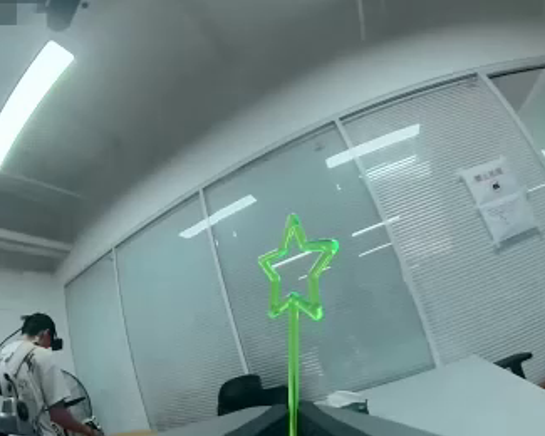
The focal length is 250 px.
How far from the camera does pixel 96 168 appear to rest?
2.734 m

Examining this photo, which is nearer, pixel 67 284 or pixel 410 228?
pixel 410 228

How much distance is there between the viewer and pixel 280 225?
5.267 feet

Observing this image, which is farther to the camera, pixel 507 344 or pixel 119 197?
pixel 119 197

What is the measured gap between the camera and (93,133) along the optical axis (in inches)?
94.39

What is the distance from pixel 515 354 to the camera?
76.6 centimetres

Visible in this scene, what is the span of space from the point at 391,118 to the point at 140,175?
7.084 ft

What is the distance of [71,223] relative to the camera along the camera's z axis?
2723 mm

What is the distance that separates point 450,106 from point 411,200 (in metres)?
0.747

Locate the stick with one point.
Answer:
[294, 354]

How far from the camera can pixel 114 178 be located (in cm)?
251.4

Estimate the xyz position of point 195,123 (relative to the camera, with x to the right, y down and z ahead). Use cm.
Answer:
(-67.3, -84.6, 223.6)

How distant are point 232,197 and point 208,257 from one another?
0.456 meters

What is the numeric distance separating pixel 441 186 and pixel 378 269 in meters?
0.608

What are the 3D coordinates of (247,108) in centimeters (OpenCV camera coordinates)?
(-20.5, -88.8, 205.7)

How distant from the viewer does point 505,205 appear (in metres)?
1.109

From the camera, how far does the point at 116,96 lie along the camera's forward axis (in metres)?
2.248

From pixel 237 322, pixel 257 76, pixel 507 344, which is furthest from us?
pixel 257 76
